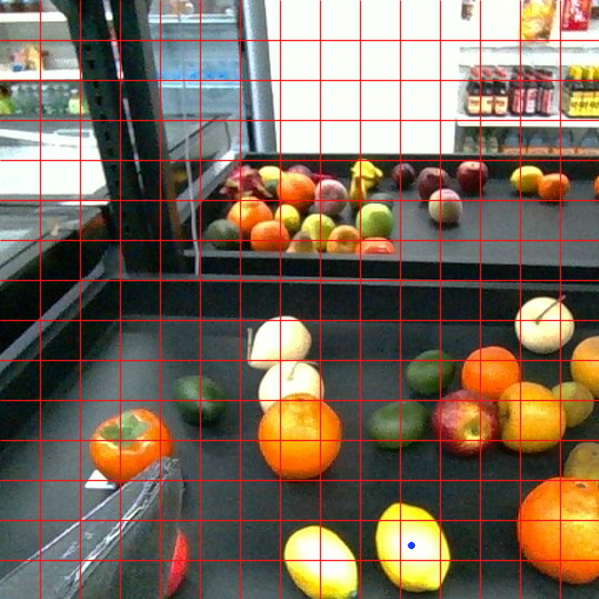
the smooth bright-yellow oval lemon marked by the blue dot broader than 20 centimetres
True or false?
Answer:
false
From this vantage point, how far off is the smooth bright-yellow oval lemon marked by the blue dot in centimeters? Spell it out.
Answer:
fifty-eight centimetres
